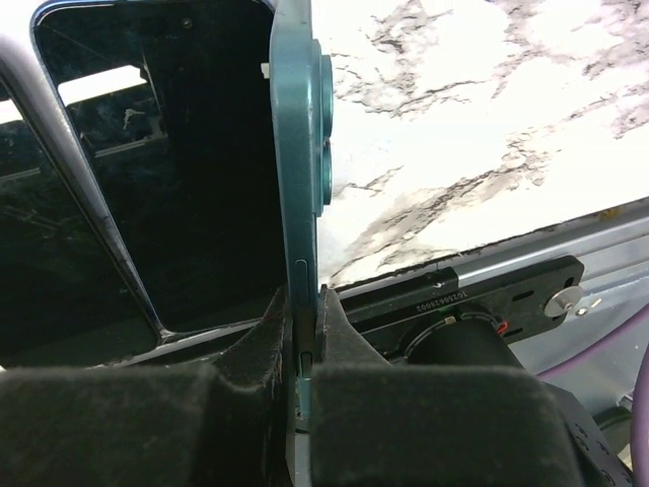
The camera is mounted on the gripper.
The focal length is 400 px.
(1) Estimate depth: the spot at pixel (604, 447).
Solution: About 18.2 cm from the camera.
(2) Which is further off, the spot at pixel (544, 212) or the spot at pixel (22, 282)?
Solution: The spot at pixel (544, 212) is the farther one.
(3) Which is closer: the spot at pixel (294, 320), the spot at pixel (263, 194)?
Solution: Going with the spot at pixel (294, 320).
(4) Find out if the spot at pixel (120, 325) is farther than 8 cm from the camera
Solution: yes
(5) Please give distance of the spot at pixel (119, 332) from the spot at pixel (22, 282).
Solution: Looks like 4.6 cm.
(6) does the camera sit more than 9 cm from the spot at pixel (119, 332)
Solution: yes
